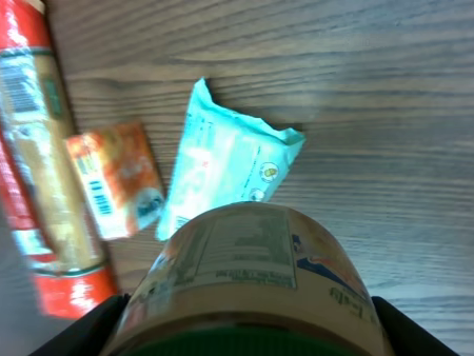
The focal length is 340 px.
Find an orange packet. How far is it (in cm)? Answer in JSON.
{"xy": [110, 152], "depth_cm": 22.3}
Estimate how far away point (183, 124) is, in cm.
24.6
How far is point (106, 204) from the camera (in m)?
0.226
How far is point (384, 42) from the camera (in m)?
0.187
